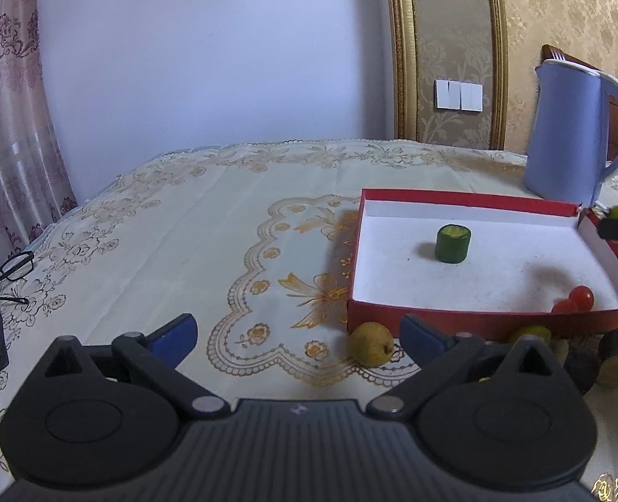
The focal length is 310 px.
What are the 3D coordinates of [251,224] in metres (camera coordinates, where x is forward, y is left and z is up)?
(0.366, 0.069, 0.032)

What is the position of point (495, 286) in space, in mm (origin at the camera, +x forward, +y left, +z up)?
(242, -170, -34)

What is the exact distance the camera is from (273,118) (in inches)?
35.50

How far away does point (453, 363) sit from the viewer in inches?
2.97

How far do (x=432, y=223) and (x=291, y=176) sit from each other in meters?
0.249

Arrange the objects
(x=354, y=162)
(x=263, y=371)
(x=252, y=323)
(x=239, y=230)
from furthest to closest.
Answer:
(x=354, y=162) > (x=239, y=230) > (x=252, y=323) > (x=263, y=371)

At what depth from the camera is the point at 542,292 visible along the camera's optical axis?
0.745 ft

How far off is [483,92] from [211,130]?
0.898 metres

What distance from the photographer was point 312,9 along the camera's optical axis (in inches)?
28.11

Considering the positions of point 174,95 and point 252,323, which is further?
point 174,95

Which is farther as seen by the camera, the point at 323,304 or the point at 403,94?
the point at 403,94

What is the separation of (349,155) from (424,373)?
54.0cm

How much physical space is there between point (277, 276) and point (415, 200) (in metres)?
0.184

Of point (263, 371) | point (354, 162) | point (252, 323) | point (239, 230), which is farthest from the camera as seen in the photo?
point (354, 162)

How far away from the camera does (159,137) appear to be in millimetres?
901

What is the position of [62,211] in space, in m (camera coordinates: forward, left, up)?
(0.937, 0.993, 0.150)

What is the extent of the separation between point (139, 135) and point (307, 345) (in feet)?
3.305

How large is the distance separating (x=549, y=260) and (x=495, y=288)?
3.88 inches

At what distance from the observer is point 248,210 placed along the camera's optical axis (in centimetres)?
39.8

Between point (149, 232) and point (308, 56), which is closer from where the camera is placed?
point (149, 232)

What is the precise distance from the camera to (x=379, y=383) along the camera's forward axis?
0.183 metres

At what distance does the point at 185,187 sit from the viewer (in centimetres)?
49.3

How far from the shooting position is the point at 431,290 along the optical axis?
249 millimetres
